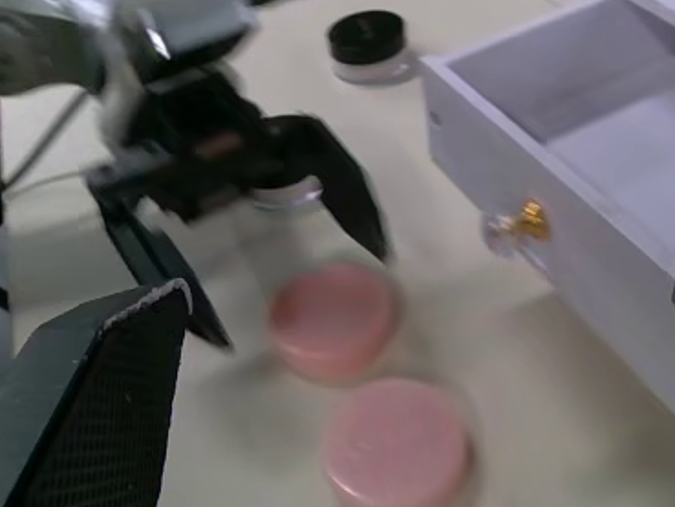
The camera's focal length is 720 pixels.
Q1. Point 635,30 and point 615,218: which of them is farther from the lens? Answer in a sentence.
A1. Between point 635,30 and point 615,218, the object deeper in the scene is point 635,30.

Q2. Quick one: depth of point 503,248? Answer in a sentence.
A2. The range from the camera to point 503,248 is 230 mm.

Q3. What's the z-distance of point 368,286 from the camera? Answer in a sentence.
A3. Point 368,286 appears at a camera distance of 321 mm.

Q4. If I'm looking through this camera, how far away is point 299,312? Answer in a sentence.
A4. From the viewpoint of this photo, point 299,312 is 317 mm away.

Q5. what is distance of point 529,200 to the camera
Answer in a sentence.
A5. The distance between the camera and point 529,200 comes out to 218 mm.

Q6. Estimate the camera's range to point 593,24. Answer in a sentence.
A6. The z-distance from the camera to point 593,24 is 263 mm.

Q7. What's the spatial distance between point 615,218 and point 593,24? Answer in a sentence.
A7. distance from point 615,218 to point 593,24 is roughly 114 mm

Q8. What is the Euclidean distance between point 503,248 and point 529,200? Answer in a sentence.
A8. Measured point to point, point 503,248 and point 529,200 are 19 mm apart.

